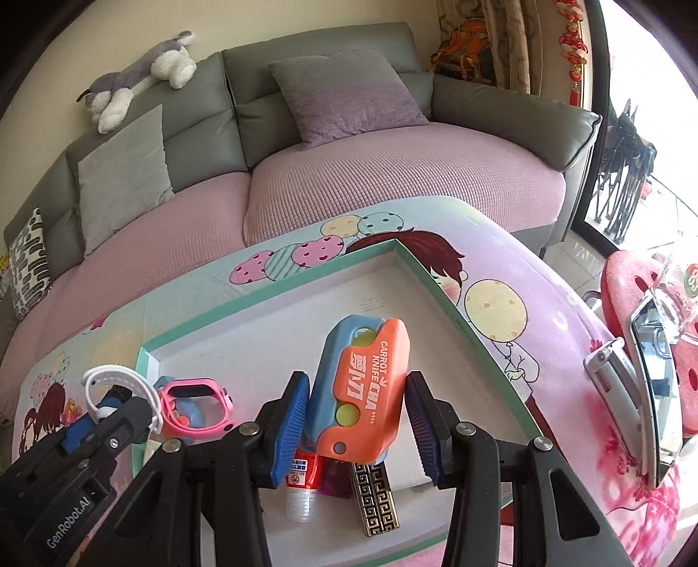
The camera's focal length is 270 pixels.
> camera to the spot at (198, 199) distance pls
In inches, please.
22.3 inches
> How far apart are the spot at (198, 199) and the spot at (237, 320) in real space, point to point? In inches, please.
20.5 inches
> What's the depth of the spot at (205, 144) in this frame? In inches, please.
26.1 inches
